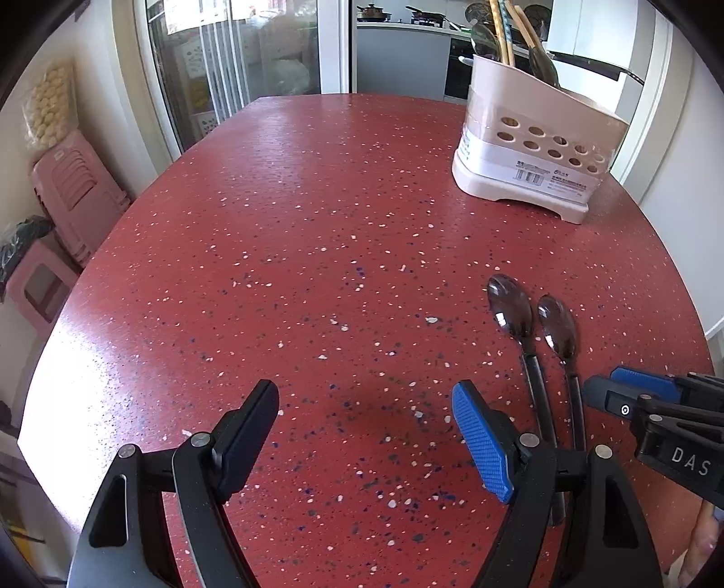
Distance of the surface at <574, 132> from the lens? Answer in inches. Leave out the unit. 5.8
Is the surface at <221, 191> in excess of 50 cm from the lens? no
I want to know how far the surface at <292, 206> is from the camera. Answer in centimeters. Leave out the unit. 22.1
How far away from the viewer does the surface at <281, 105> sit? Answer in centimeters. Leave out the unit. 41.7
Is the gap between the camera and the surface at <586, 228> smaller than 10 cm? no
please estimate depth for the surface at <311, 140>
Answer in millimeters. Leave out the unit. 301
